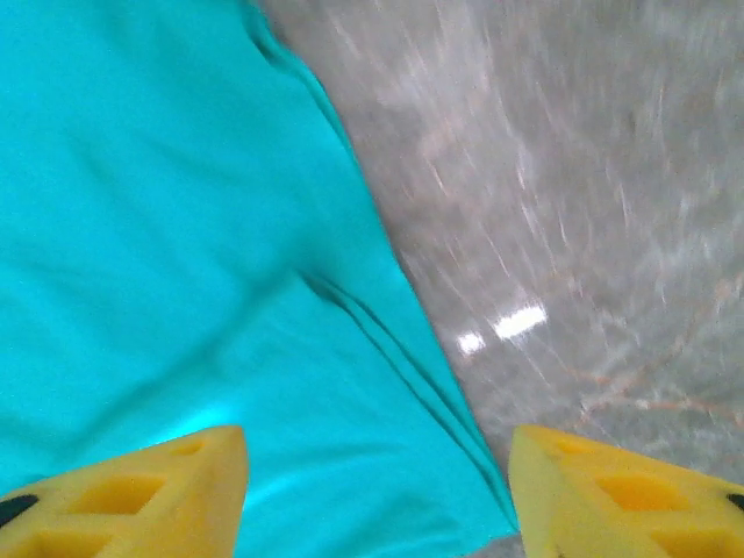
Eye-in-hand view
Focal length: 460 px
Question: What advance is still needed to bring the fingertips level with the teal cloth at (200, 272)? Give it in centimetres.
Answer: 8.7 cm

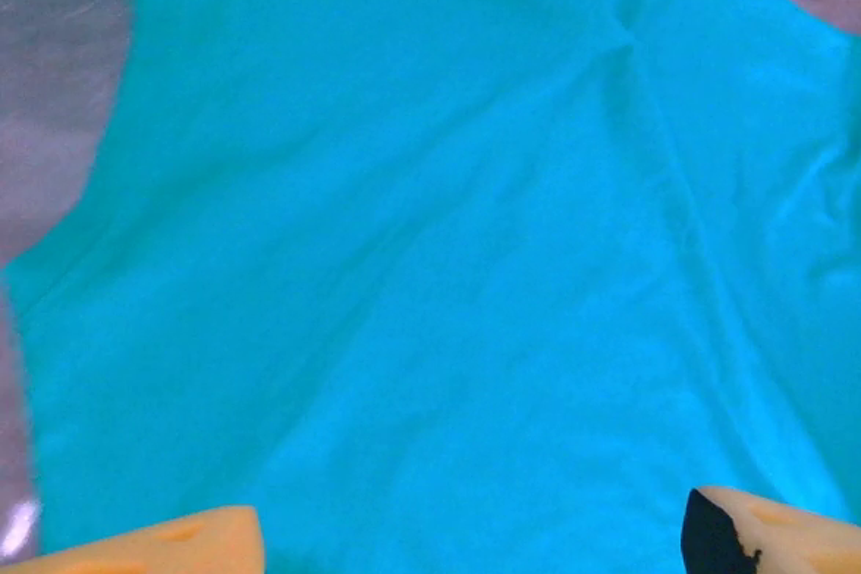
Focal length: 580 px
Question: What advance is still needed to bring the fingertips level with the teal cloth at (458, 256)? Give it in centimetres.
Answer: 18.7 cm

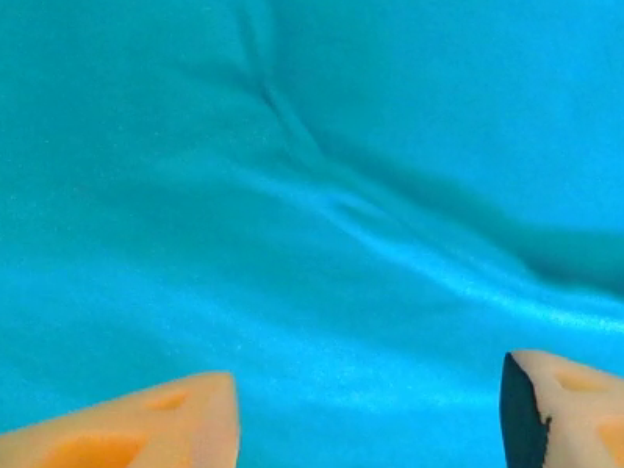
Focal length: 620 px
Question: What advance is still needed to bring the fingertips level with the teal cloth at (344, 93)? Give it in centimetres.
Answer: 5.2 cm

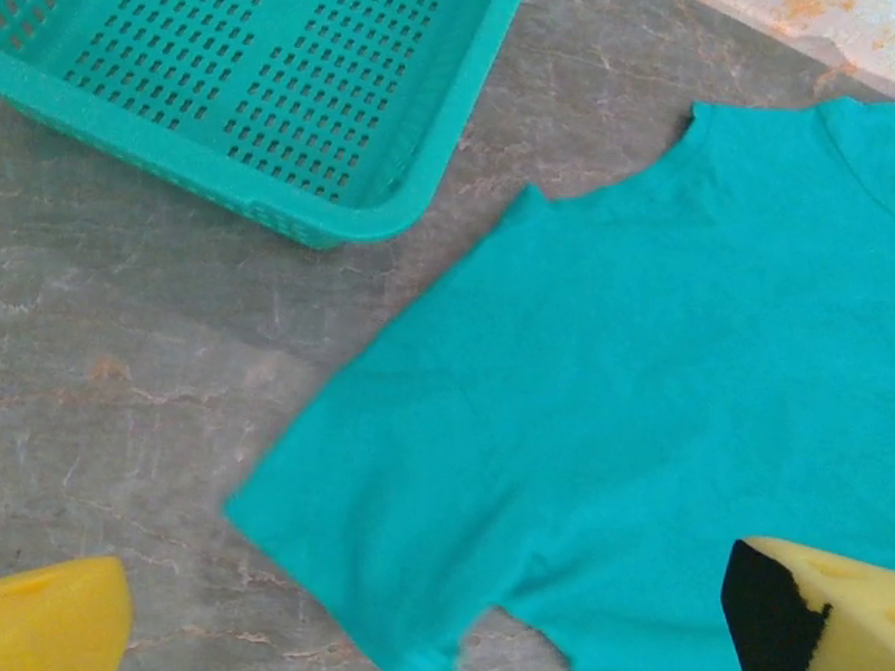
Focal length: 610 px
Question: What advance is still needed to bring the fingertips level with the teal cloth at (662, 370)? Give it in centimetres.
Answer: 25.4 cm

